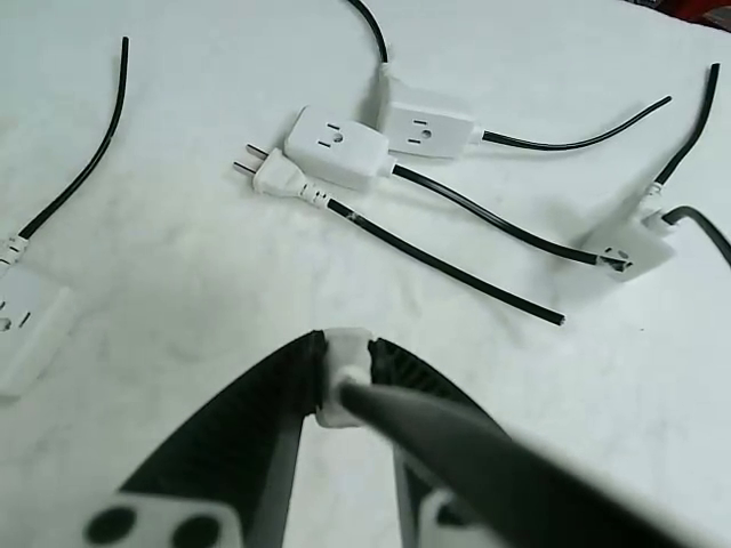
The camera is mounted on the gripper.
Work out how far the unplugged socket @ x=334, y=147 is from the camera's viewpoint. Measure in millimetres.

It's about 261 millimetres away.

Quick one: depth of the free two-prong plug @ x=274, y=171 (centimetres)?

Depth: 26.0 centimetres.

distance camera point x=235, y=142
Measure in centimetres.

That's 28.3 centimetres.

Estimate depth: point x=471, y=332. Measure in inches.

Roughly 9.9 inches from the viewpoint.

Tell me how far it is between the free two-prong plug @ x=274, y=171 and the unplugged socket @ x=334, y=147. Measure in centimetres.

approx 3.2 centimetres

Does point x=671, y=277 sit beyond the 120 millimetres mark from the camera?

yes

